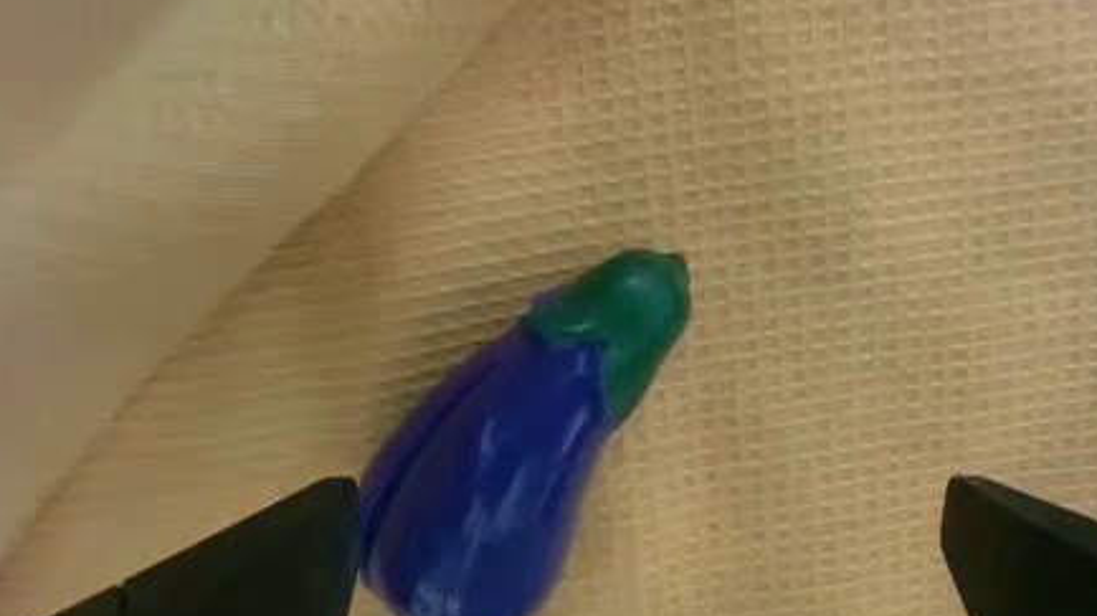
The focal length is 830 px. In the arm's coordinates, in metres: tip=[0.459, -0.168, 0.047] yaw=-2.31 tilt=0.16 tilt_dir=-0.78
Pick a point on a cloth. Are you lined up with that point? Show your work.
Cloth: pixel (933, 249)
Spot straight below the gripper: (655, 423)
Gap right in the picture ~ 0.050 m
Gap up in the picture ~ 0.032 m
Picture right, in the arm's axes = (cos(yaw), sin(yaw)) = (cos(-2.31), sin(-2.31)) = (-0.674, -0.739)
Picture up, in the arm's axes = (-sin(yaw), cos(yaw)) = (0.739, -0.674)
Move = gap right * picture right + gap up * picture up = 0.050 * (-0.674, -0.739) + 0.032 * (0.739, -0.674) = (-0.010, -0.059) m
Goal = tip + move = (0.459, -0.168) + (-0.010, -0.059) = (0.449, -0.227) m
Distance to move = sqrt((-0.010)**2 + (-0.059)**2) = 0.060 m
Lined up (within 0.02 m)? 0.060 >= 0.02, so no
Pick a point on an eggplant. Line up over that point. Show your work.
Eggplant: pixel (510, 457)
Spot straight below the gripper: (655, 423)
Gap right in the picture ~ -0.025 m
Gap up in the picture ~ 0.002 m
Picture right, in the arm's axes = (cos(yaw), sin(yaw)) = (cos(-2.31), sin(-2.31)) = (-0.674, -0.739)
Picture up, in the arm's axes = (-sin(yaw), cos(yaw)) = (0.739, -0.674)
Move = gap right * picture right + gap up * picture up = -0.025 * (-0.674, -0.739) + 0.002 * (0.739, -0.674) = (0.018, 0.017) m
Goal = tip + move = (0.459, -0.168) + (0.018, 0.017) = (0.477, -0.151) m
Distance to move = sqrt(0.018**2 + 0.017**2) = 0.025 m
Already lined up (within 0.02 m)? 0.025 >= 0.02, so no
